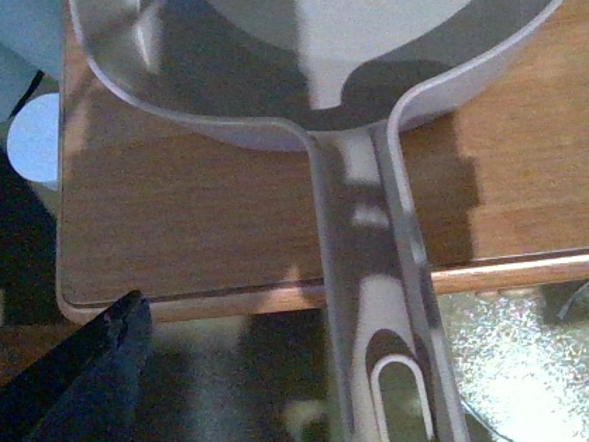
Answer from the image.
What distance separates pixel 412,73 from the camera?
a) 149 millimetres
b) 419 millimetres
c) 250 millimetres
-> c)
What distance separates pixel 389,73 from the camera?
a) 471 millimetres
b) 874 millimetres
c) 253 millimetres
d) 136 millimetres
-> c)
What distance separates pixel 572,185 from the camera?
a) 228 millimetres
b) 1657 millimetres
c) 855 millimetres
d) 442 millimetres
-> a)
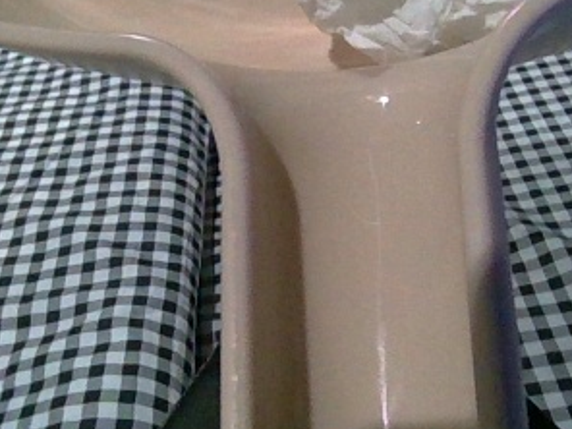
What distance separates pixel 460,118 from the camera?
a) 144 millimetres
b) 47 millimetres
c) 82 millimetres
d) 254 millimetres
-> c)
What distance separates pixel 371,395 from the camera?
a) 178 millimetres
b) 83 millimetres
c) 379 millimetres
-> b)
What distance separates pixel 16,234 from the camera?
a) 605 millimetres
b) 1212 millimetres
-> a)
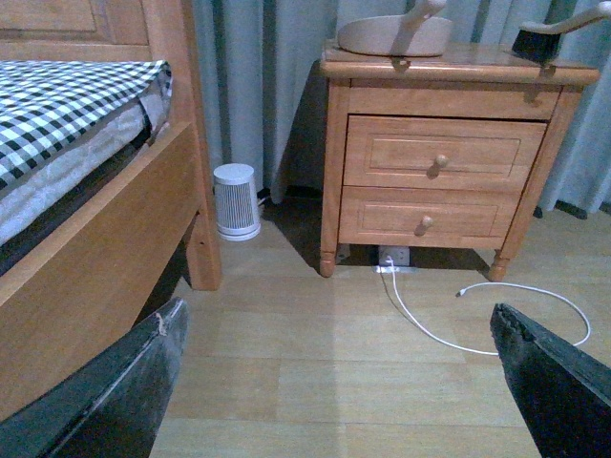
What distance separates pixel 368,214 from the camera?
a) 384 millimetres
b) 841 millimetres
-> b)
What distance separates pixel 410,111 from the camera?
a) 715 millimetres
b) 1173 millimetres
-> a)
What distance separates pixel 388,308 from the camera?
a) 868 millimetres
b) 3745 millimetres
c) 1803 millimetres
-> a)
